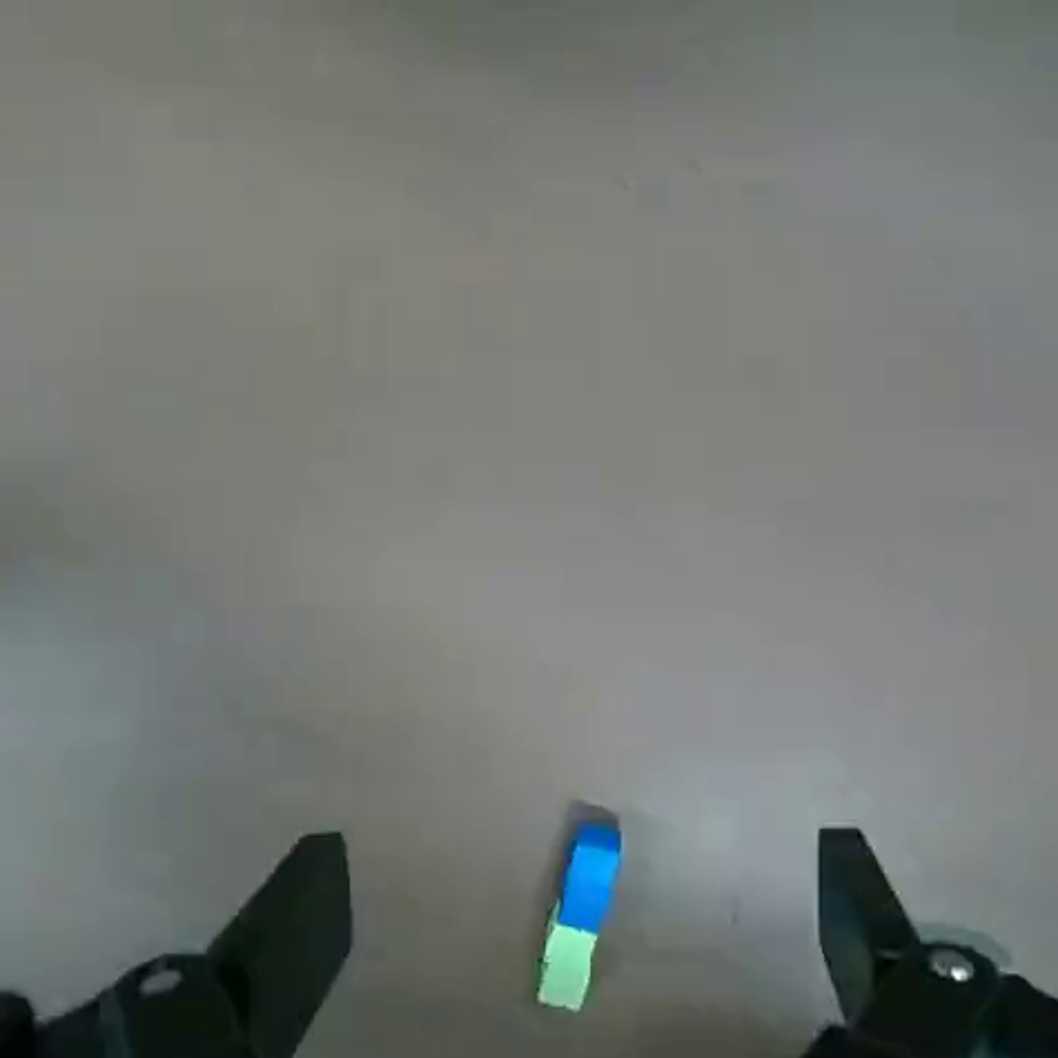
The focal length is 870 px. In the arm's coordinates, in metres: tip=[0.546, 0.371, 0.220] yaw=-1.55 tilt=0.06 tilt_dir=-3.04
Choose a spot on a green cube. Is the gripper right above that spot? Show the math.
Green cube: pixel (564, 965)
Where the gripper would land: (616, 581)
Error right in the picture ≈ -0.025 m
Error up in the picture ≈ -0.171 m
Picture right, in the arm's axes = (cos(yaw), sin(yaw)) = (cos(-1.55), sin(-1.55)) = (0.021, -1.000)
Picture up, in the arm's axes = (-sin(yaw), cos(yaw)) = (1.000, 0.021)
Move = error right * picture right + error up * picture up = -0.025 * (0.021, -1.000) + (-0.171) * (1.000, 0.021) = (-0.172, 0.021) m
Goal = tip + move = (0.546, 0.371) + (-0.172, 0.021) = (0.374, 0.392) m
Length of the move = sqrt((-0.172)^2 + 0.021^2) = 0.173 m
Lined up (within 0.02 m)? 0.173 >= 0.02, so no
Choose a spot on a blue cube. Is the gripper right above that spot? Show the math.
Blue cube: pixel (586, 865)
Where the gripper would land: (616, 581)
Error right in the picture ≈ -0.013 m
Error up in the picture ≈ -0.120 m
Picture right, in the arm's axes = (cos(yaw), sin(yaw)) = (cos(-1.55), sin(-1.55)) = (0.021, -1.000)
Picture up, in the arm's axes = (-sin(yaw), cos(yaw)) = (1.000, 0.021)
Move = error right * picture right + error up * picture up = -0.013 * (0.021, -1.000) + (-0.120) * (1.000, 0.021) = (-0.120, 0.010) m
Goal = tip + move = (0.546, 0.371) + (-0.120, 0.010) = (0.426, 0.381) m
Length of the move = sqrt((-0.120)^2 + 0.010^2) = 0.120 m
Lined up (within 0.02 m)? 0.120 >= 0.02, so no
